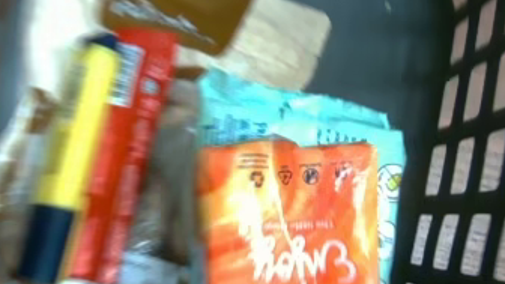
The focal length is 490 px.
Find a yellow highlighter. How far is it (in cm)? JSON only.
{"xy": [81, 119], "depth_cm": 22.1}
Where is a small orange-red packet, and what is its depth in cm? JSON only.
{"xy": [284, 194], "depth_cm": 13.8}
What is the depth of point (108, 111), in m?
0.23
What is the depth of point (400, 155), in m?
0.17
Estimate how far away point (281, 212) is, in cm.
13.8
